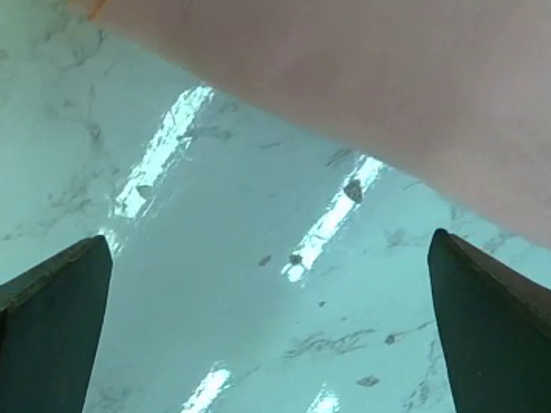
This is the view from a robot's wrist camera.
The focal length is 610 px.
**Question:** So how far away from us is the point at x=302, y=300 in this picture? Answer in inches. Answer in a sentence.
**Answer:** From the lens, the point at x=302, y=300 is about 9.5 inches away.

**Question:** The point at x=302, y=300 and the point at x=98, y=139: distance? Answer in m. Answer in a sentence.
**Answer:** The vector from the point at x=302, y=300 to the point at x=98, y=139 has a length of 0.104 meters.

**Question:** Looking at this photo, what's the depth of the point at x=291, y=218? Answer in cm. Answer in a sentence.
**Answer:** From where the picture was taken, the point at x=291, y=218 is about 21.9 centimeters away.

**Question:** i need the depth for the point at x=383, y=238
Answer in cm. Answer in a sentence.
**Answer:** From the lens, the point at x=383, y=238 is about 23.7 centimeters away.

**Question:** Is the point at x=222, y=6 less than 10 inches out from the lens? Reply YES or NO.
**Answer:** YES

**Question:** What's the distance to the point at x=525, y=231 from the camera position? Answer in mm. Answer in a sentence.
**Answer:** From the viewpoint of this photo, the point at x=525, y=231 is 260 millimeters away.

